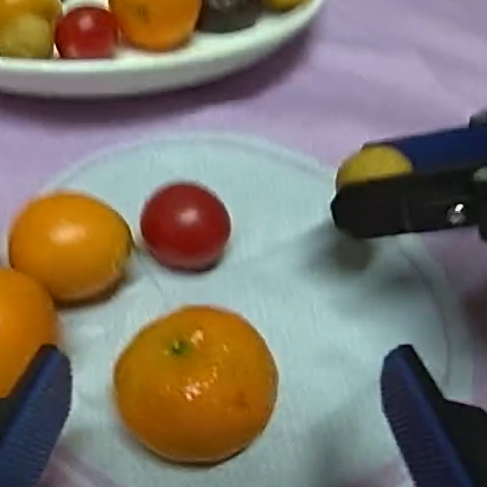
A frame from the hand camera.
Looking at the picture, what's the actual width of the dimpled orange mandarin at <195, 383> (millimetres)? Roughly is fine. Number only.

42

depth of the dimpled orange mandarin at <195, 383>
[millimetres] Roughly is fine. Number only.

127

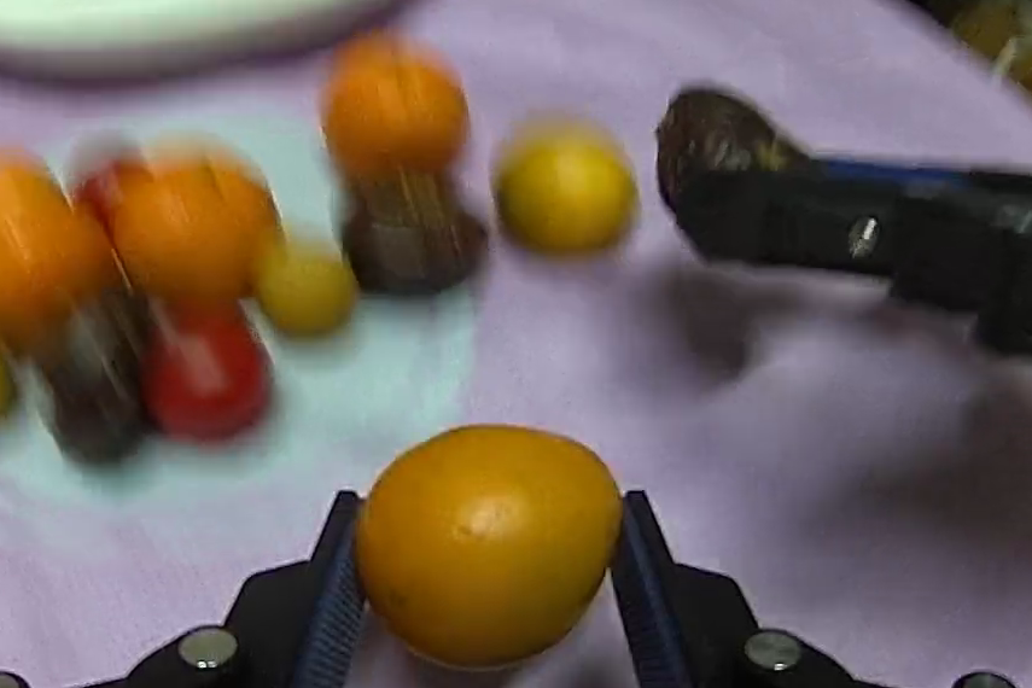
Looking at the picture, what's the actual width of the smooth round orange fruit at <489, 543> (millimetres)? Roughly is fine. Number only.

36

depth of the smooth round orange fruit at <489, 543>
[millimetres] Roughly is fine. Number only.

94

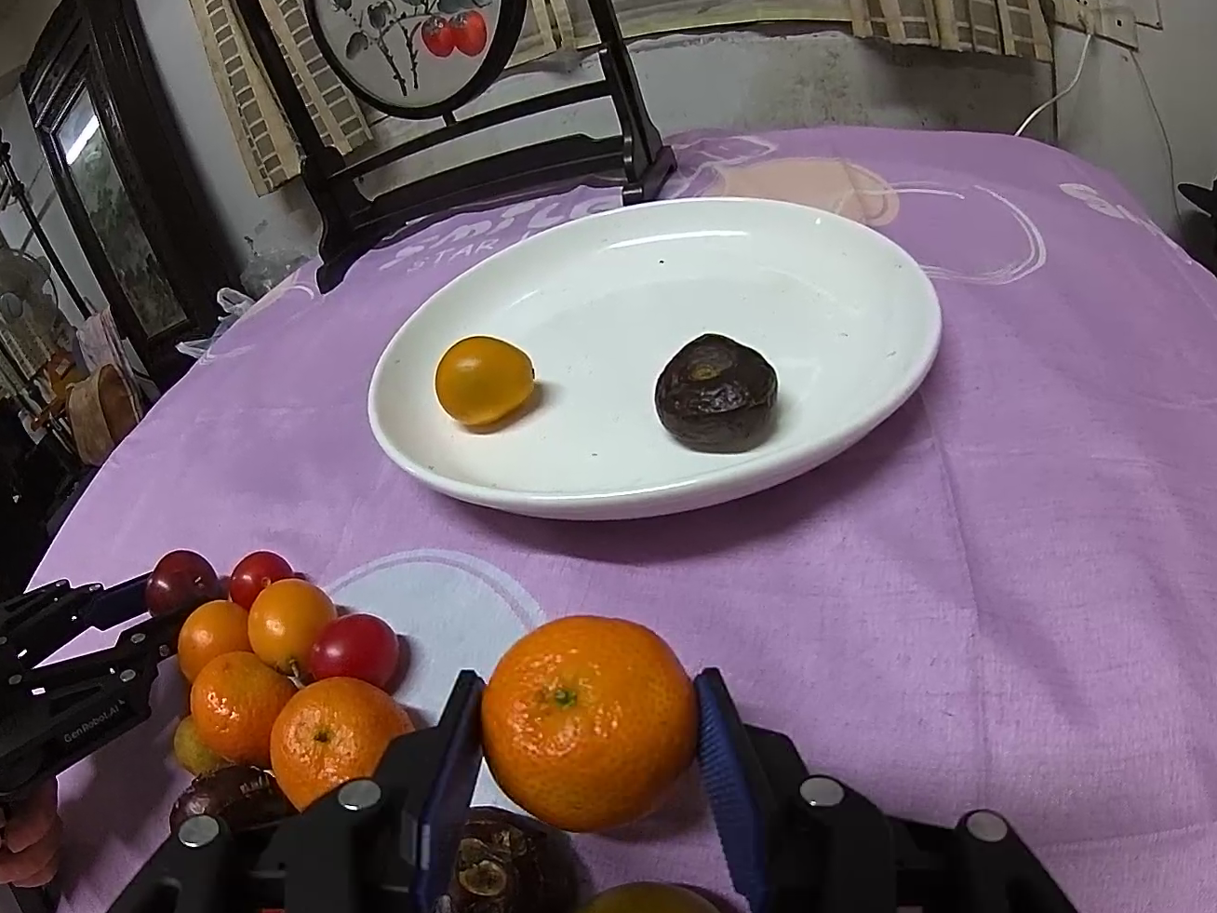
Looking at the picture, what's the actual width of the small orange fruit at <483, 380> (millimetres)? Roughly is fine. Number only.

40

depth of the white oval plate at <788, 249>
[millimetres] Roughly is fine. Number only.

271

